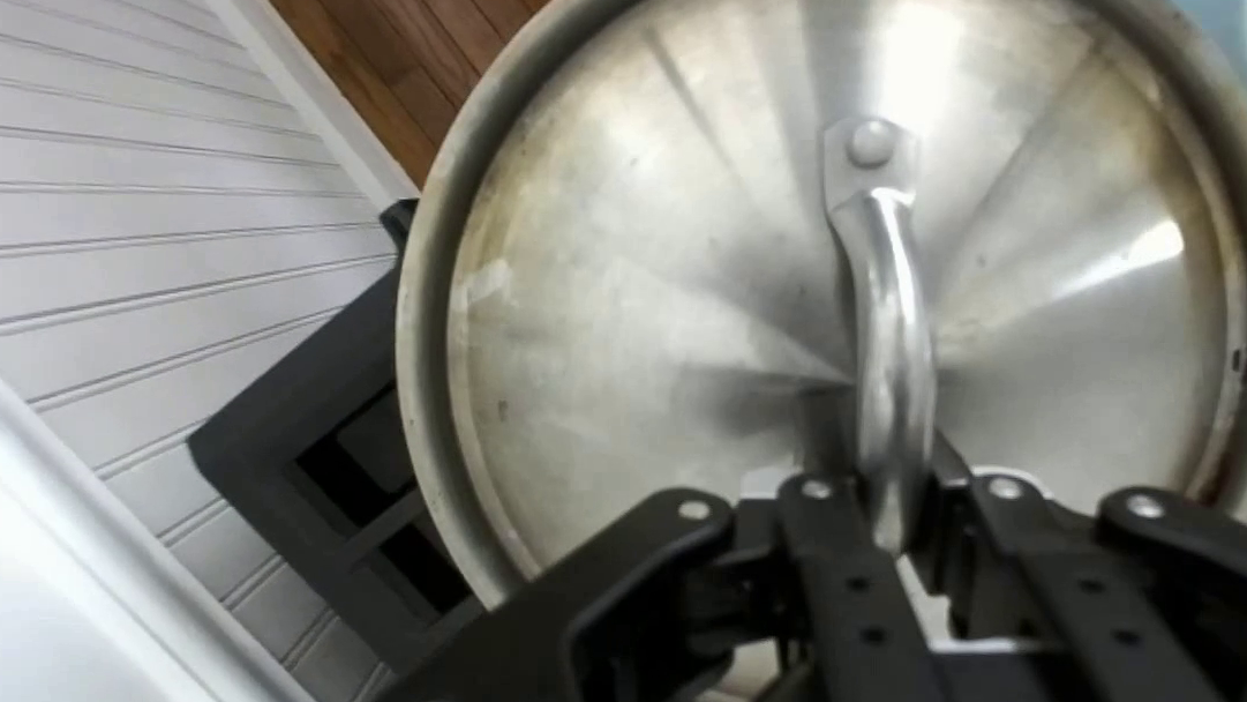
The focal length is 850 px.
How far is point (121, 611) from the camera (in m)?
0.397
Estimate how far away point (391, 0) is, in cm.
121.4
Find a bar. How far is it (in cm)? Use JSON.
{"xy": [888, 456], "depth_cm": 14.0}
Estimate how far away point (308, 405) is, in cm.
34.9
